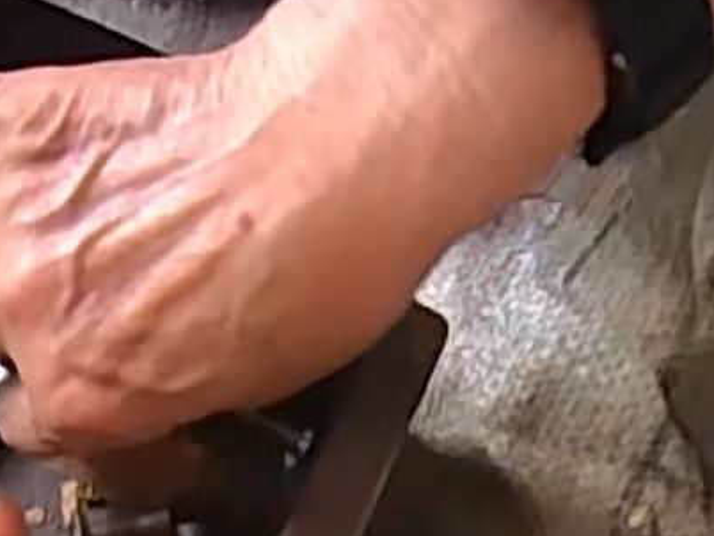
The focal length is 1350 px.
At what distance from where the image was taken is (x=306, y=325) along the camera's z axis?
268mm

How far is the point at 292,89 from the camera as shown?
0.854 feet

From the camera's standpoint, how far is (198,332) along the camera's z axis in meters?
0.265

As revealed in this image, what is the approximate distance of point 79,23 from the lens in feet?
1.225

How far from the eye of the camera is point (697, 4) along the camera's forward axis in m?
0.270

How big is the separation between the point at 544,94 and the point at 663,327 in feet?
0.435

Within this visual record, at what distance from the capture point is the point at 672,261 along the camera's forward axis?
0.390 meters

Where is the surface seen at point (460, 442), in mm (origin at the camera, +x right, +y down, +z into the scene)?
(28, 48, 376)

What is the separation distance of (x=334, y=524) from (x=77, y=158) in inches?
3.85

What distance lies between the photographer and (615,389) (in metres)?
0.369

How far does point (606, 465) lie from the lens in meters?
0.370

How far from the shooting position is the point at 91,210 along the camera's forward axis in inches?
10.53

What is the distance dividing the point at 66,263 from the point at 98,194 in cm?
1.6

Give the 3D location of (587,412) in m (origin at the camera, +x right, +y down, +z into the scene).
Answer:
(0.061, 0.039, 0.369)

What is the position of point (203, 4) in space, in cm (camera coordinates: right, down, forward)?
(-4.3, -7.3, 37.7)
